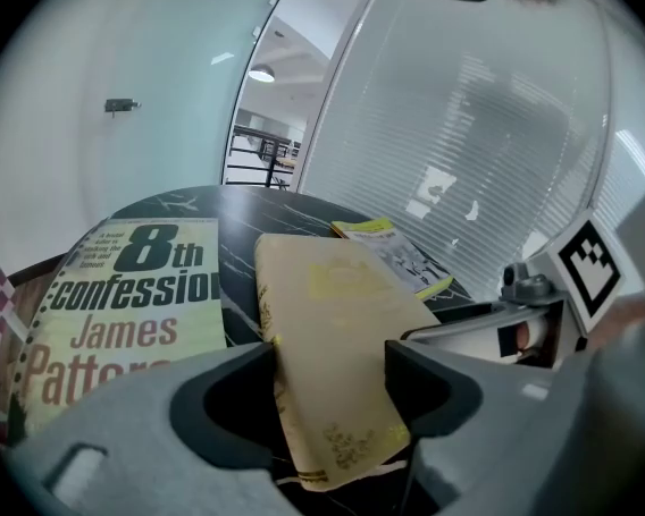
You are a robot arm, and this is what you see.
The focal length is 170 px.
Camera-to-spot at pixel (246, 253) range? No need to be exact. Answer in a sentence.

The depth is 239 millimetres.

Tell me the distance from the viewpoint to the spot at pixel (197, 225). No need to be exact. Tell me briefly.

Depth: 191 millimetres.

What's the camera's distance to the spot at pixel (253, 172)? No need to be exact. Answer in a sentence.

The spot at pixel (253, 172) sits about 1973 millimetres away.

In this picture, how far from the camera is the spot at pixel (186, 214)? No need to be exact. Tell me briefly.

Looks like 271 millimetres.

How far does the spot at pixel (404, 221) lie from the point of view of this shot? No need to be exact. Tell me briefly.

576 millimetres.

what depth is the spot at pixel (344, 298) at
No need to be exact. Answer in a sentence.

That's 124 millimetres.

How far are the spot at pixel (186, 214) and the spot at pixel (246, 253) from each other? No need to be exact. Answer in a sentence.

That's roughly 164 millimetres.

I'd like the distance from the camera to the spot at pixel (239, 155). No need to be exact. Tell me briefly.

Roughly 1714 millimetres from the viewpoint.

